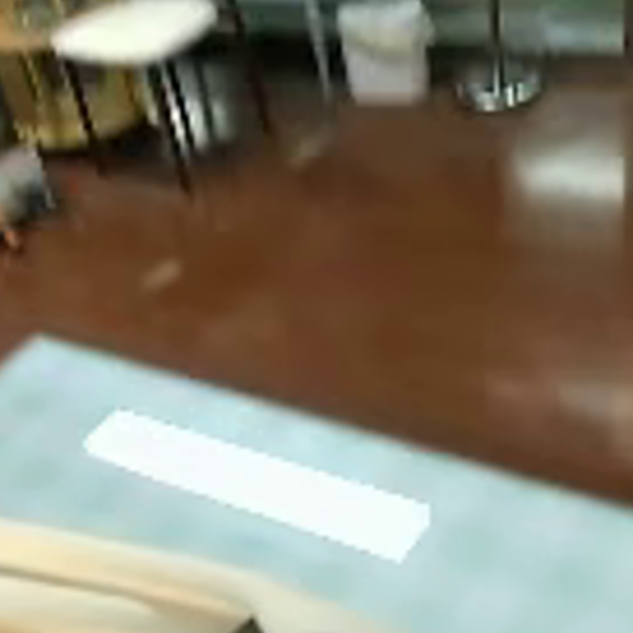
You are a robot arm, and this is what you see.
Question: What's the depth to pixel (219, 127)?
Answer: 143.2 in

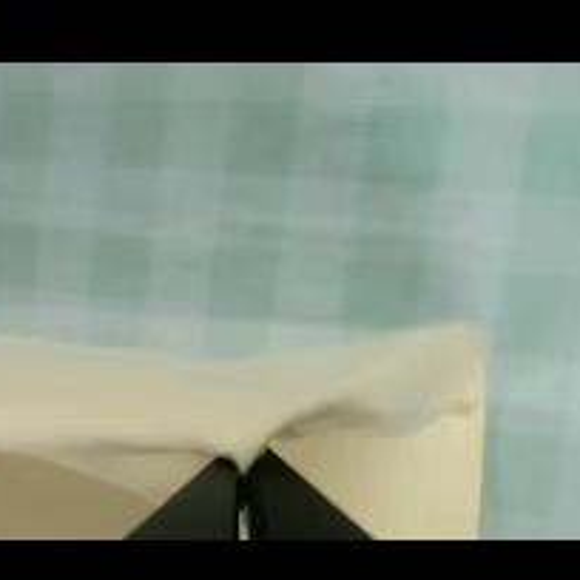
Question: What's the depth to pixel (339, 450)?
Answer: 13.7 in

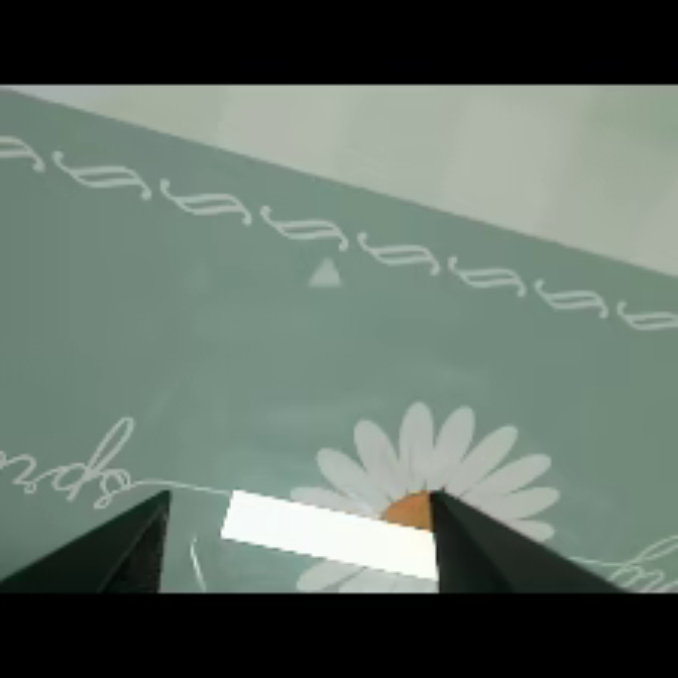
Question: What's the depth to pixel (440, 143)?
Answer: 9.3 in

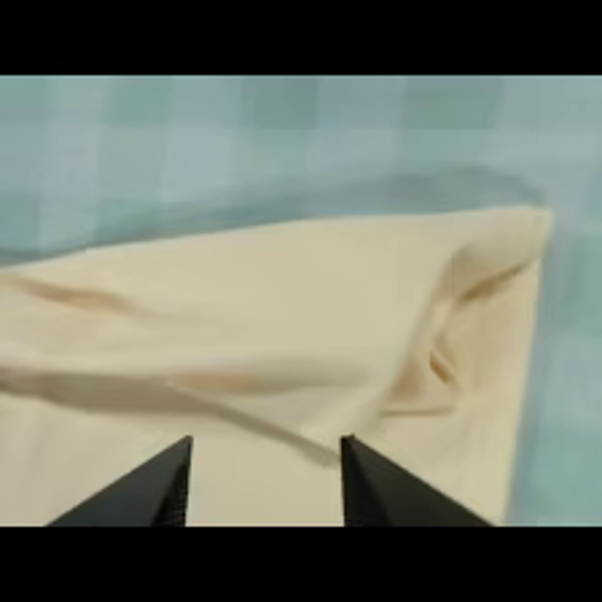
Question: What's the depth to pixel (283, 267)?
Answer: 11.5 in

